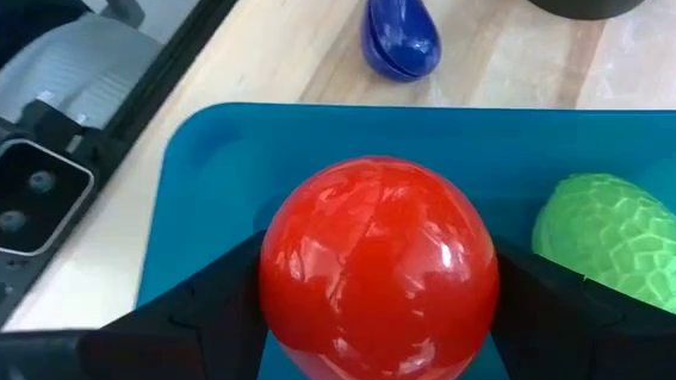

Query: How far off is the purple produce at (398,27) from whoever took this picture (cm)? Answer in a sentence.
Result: From the lens, the purple produce at (398,27) is about 17.3 centimetres away.
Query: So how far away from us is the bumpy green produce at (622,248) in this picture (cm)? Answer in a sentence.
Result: The estimated depth of the bumpy green produce at (622,248) from the camera is 11.9 centimetres.
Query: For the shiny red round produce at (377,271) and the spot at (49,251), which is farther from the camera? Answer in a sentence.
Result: Checking the shiny red round produce at (377,271) against the spot at (49,251), the farther from the camera turns out to be the spot at (49,251).
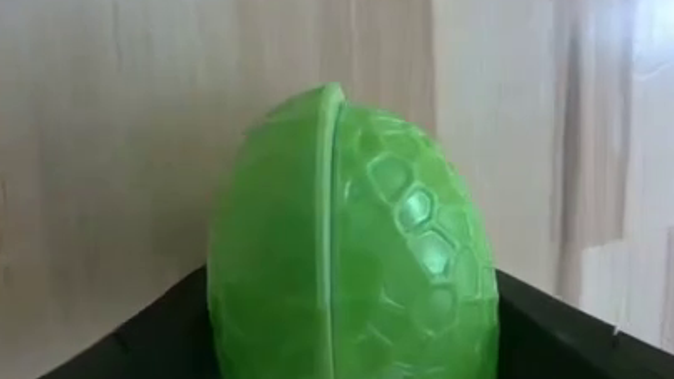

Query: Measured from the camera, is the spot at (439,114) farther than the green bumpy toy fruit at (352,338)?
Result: Yes.
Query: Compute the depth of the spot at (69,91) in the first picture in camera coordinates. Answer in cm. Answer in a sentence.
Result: The estimated depth of the spot at (69,91) in the first picture from the camera is 39.9 centimetres.
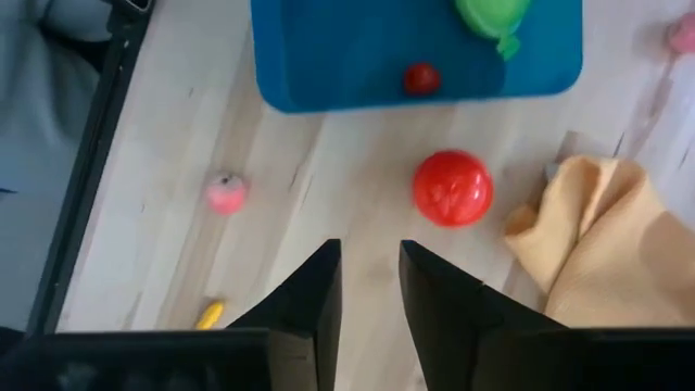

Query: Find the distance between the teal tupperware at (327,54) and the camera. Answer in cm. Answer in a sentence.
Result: The teal tupperware at (327,54) sits 25.6 centimetres from the camera.
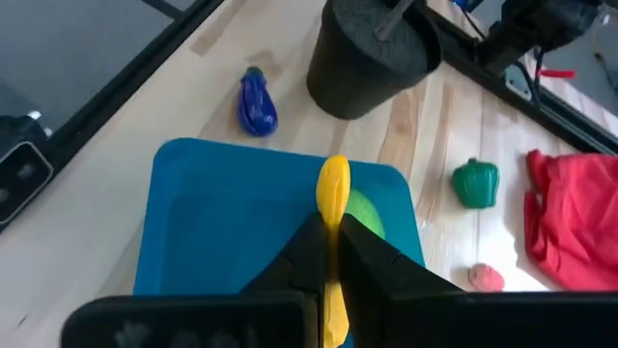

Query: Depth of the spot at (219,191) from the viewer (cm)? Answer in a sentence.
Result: Measured from the camera, the spot at (219,191) is 25.4 centimetres away.
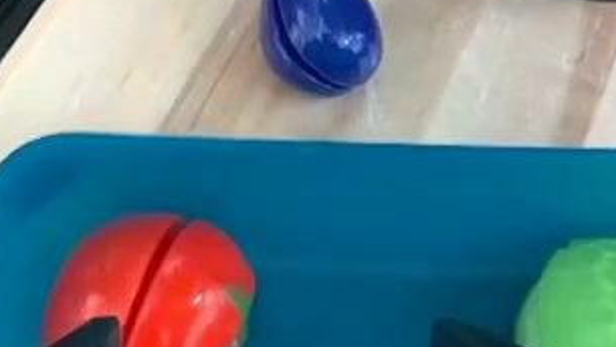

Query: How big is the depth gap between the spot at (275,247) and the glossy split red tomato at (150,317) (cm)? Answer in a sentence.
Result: Subtracting the depth of the glossy split red tomato at (150,317) from that of the spot at (275,247) gives 5.2 centimetres.
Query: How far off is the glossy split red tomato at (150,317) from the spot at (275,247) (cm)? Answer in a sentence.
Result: Taking depth into account, the spot at (275,247) and the glossy split red tomato at (150,317) are 5.8 centimetres apart.
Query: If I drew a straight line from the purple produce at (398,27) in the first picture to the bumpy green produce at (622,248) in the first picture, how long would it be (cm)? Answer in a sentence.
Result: distance from the purple produce at (398,27) in the first picture to the bumpy green produce at (622,248) in the first picture is roughly 12.2 centimetres
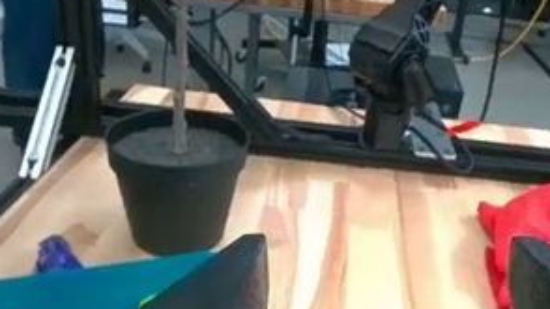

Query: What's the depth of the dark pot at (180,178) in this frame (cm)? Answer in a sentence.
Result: From the lens, the dark pot at (180,178) is about 48.7 centimetres away.
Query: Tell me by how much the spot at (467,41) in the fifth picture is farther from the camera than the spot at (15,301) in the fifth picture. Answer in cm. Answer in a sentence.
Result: The spot at (467,41) in the fifth picture is more remote from the camera than the spot at (15,301) in the fifth picture by 9.6 centimetres.
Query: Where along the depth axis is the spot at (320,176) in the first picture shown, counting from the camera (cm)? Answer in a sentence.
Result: The spot at (320,176) in the first picture shown appears at a camera distance of 8.9 centimetres.
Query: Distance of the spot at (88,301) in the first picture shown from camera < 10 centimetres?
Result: No.
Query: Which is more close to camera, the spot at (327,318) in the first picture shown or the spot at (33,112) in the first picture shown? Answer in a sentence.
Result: Measured from the camera, the closer of the spot at (327,318) in the first picture shown and the spot at (33,112) in the first picture shown is the spot at (327,318) in the first picture shown.
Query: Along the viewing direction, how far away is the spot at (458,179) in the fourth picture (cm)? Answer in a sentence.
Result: The distance between the camera and the spot at (458,179) in the fourth picture comes out to 35.1 centimetres.
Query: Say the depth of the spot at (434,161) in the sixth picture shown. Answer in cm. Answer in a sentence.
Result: The range from the camera to the spot at (434,161) in the sixth picture shown is 70.6 centimetres.
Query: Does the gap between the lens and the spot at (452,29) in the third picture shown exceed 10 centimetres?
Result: Yes.
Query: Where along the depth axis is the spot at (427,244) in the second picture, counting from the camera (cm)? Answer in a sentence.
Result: The z-distance from the camera to the spot at (427,244) in the second picture is 7.6 centimetres.
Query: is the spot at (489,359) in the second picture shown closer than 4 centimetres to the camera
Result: No.
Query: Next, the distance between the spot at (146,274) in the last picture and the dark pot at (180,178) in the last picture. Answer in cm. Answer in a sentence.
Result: A straight line from the spot at (146,274) in the last picture to the dark pot at (180,178) in the last picture would be 8.9 centimetres long.
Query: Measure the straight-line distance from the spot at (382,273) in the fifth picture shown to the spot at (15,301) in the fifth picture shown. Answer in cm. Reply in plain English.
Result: Straight-line distance, the spot at (382,273) in the fifth picture shown to the spot at (15,301) in the fifth picture shown: 10.4 centimetres.
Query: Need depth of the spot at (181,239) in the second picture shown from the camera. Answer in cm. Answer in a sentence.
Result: The spot at (181,239) in the second picture shown lies at roughly 11.0 centimetres from the camera.
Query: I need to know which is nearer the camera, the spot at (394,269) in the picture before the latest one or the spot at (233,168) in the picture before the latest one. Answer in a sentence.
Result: Of the spot at (233,168) in the picture before the latest one and the spot at (394,269) in the picture before the latest one, the one nearer the lens is the spot at (233,168) in the picture before the latest one.
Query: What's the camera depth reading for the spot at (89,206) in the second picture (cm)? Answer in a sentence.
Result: Along the camera's viewing axis, the spot at (89,206) in the second picture is 10.2 centimetres out.
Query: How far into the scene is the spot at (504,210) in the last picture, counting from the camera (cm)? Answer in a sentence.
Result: The z-distance from the camera to the spot at (504,210) in the last picture is 59.0 centimetres.
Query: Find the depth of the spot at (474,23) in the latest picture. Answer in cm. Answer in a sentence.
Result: Looking through the camera, the spot at (474,23) in the latest picture is about 452.7 centimetres away.
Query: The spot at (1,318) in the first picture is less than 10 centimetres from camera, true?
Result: No.
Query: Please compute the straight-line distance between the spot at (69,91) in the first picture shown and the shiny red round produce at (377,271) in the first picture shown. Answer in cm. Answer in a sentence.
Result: Between the spot at (69,91) in the first picture shown and the shiny red round produce at (377,271) in the first picture shown, the distance is 44.6 centimetres.
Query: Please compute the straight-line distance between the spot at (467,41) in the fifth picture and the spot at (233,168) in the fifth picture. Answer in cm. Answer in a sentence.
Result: The vector from the spot at (467,41) in the fifth picture to the spot at (233,168) in the fifth picture has a length of 12.1 centimetres.
